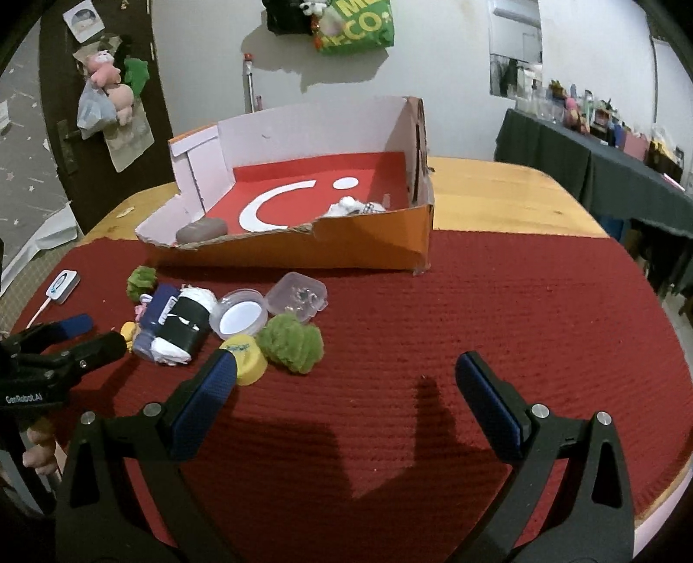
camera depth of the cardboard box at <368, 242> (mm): 171
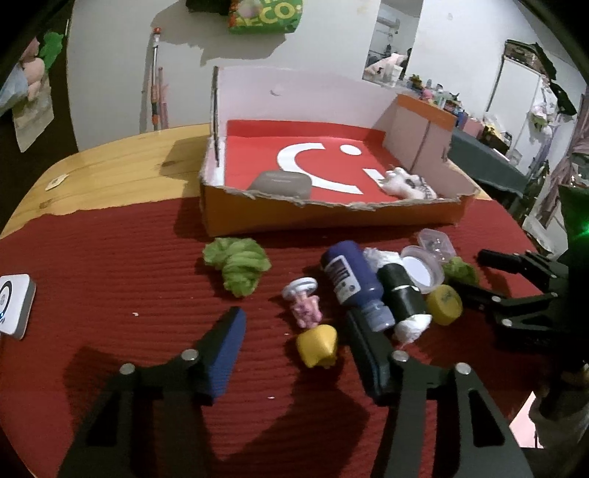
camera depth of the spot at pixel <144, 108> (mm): 813
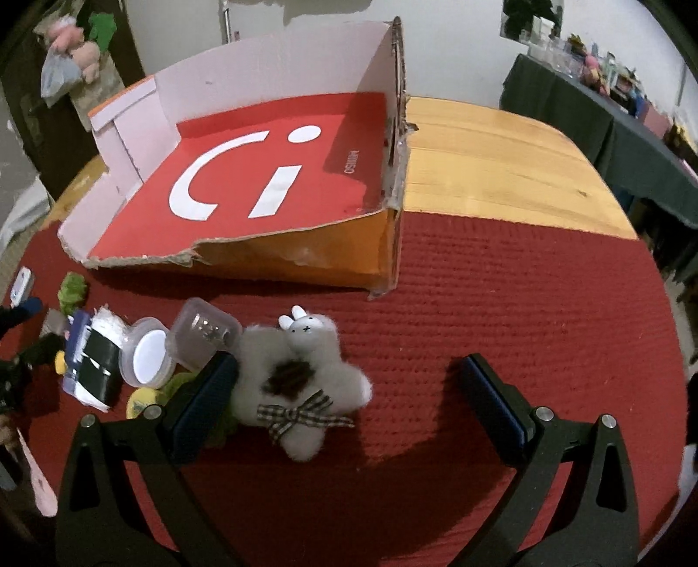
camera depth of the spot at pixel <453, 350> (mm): 115
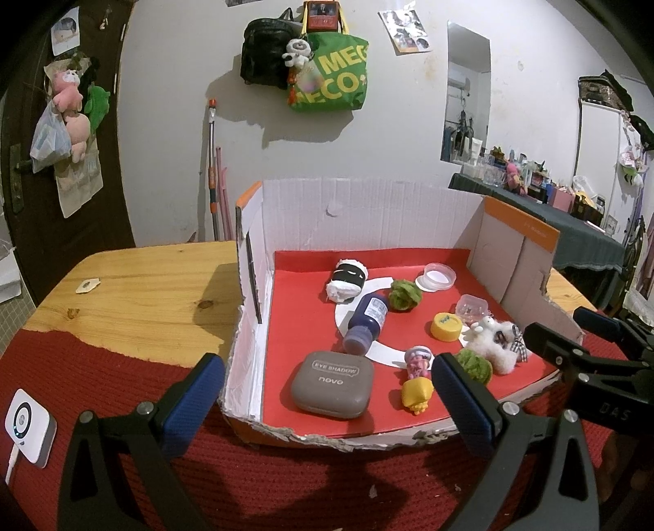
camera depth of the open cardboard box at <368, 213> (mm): 271
